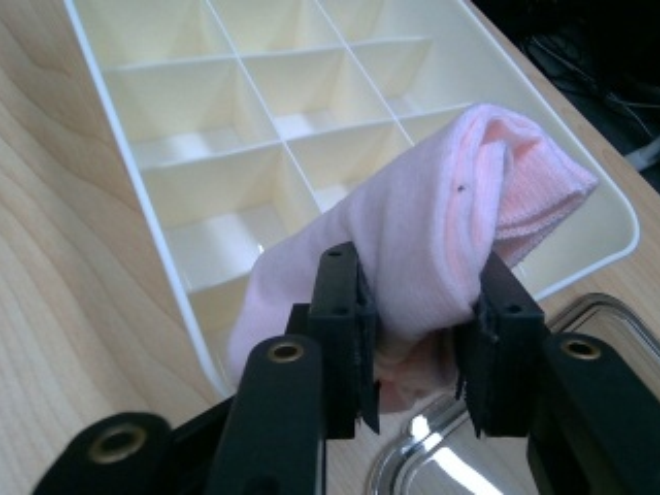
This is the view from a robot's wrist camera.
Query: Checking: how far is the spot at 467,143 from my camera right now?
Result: 8 cm
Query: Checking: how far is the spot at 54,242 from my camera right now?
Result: 21 cm
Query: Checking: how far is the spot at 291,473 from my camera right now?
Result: 5 cm
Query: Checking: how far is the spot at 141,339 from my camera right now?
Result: 20 cm
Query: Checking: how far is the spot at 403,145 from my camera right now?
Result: 23 cm
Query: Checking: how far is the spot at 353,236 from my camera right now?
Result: 10 cm
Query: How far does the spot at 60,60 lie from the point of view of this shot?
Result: 27 cm
